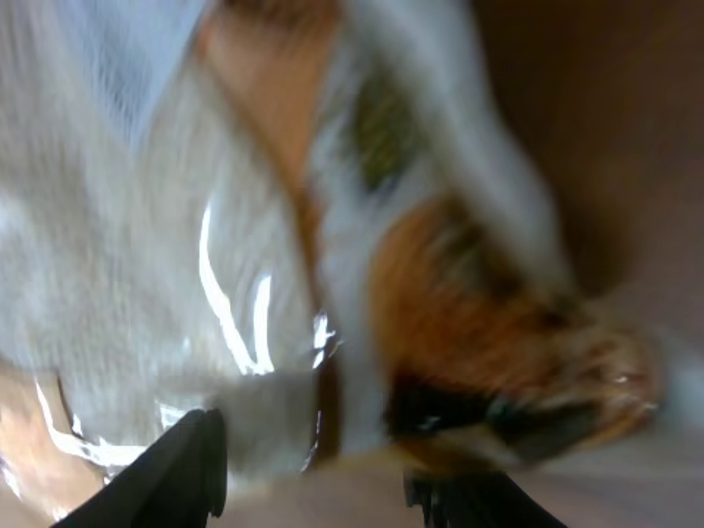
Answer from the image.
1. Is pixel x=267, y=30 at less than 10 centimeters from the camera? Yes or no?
Yes
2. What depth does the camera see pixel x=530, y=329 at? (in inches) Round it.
3 inches
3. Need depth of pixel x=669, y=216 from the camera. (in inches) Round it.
3 inches
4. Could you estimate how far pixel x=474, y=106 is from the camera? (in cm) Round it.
7 centimeters
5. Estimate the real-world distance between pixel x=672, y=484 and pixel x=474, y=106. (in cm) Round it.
7 centimeters
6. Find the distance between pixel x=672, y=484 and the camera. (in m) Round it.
0.08 meters
